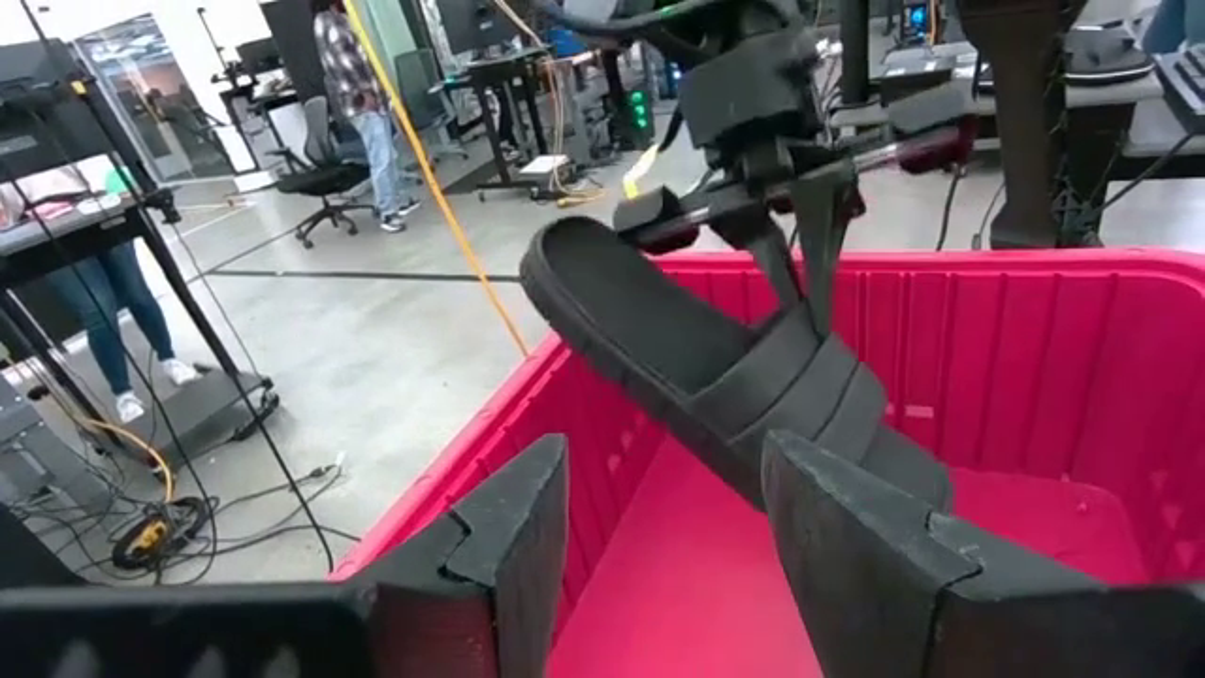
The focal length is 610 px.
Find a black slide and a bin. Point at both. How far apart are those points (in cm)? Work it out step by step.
Black slide: at (725, 379), depth ≈ 27.7 cm
Bin: at (1030, 349), depth ≈ 45.9 cm
Gap in the image plane ≈ 26.9 cm
Depth gap = 45.9 - 27.7 = 18.2 cm
Straight-line distance = √(gap in the image plane² + depth gap²) = √(26.9² + 18.2²) = 32.5 cm
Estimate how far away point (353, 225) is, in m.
4.823
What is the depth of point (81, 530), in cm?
209.7
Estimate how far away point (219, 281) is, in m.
4.400
